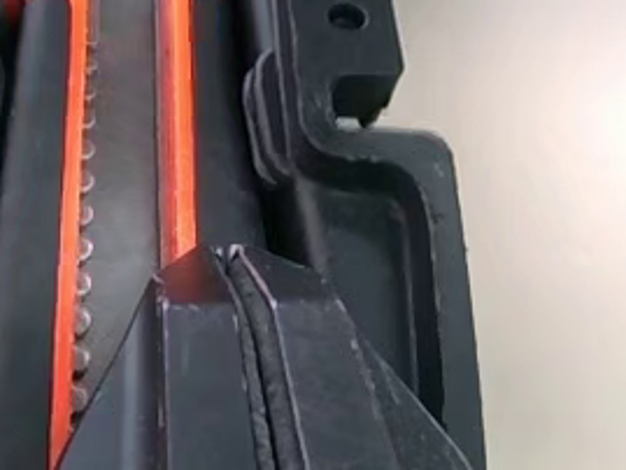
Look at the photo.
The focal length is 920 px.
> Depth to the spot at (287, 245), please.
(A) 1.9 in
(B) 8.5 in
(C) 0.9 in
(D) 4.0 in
(D)
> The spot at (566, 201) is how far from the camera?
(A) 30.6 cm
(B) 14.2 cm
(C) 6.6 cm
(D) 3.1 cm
(B)
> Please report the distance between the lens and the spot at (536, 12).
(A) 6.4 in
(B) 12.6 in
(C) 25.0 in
(A)
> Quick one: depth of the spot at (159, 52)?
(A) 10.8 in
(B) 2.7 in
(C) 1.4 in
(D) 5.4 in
(D)
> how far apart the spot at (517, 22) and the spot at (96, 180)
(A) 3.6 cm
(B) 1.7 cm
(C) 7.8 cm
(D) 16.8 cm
(C)
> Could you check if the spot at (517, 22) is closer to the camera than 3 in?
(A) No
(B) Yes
(A)
